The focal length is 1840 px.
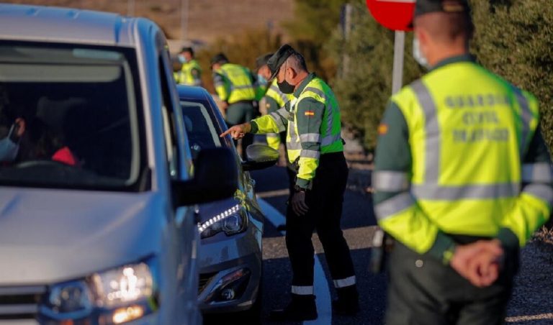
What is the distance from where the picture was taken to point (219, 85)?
3006cm

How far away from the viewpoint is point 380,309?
13.4 meters

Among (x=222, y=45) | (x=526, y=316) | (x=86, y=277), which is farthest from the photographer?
(x=222, y=45)

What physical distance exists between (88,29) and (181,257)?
1.32m

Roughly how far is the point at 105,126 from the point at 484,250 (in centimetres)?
215

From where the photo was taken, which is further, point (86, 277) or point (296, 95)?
point (296, 95)

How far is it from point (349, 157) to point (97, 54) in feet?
91.1

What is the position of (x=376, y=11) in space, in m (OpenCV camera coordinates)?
(0.76, -1.15, 13.95)

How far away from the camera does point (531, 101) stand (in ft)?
23.4

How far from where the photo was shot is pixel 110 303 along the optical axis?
21.3ft

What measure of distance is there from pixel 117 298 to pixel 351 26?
30.4m

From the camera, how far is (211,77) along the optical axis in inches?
2694

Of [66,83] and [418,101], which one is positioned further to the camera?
[66,83]

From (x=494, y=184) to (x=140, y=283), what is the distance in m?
1.36

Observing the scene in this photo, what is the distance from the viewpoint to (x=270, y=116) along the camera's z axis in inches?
585

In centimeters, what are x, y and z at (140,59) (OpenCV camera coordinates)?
(-60, -46, 815)

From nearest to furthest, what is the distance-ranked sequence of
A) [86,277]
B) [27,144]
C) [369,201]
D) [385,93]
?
[86,277], [27,144], [369,201], [385,93]

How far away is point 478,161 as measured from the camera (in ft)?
22.2

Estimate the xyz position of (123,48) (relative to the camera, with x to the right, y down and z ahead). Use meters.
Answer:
(-0.69, -0.51, 8.25)

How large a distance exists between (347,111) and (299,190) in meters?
21.8

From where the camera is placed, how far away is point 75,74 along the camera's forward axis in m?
8.34

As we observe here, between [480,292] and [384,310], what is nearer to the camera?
[480,292]

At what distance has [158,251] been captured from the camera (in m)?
6.73
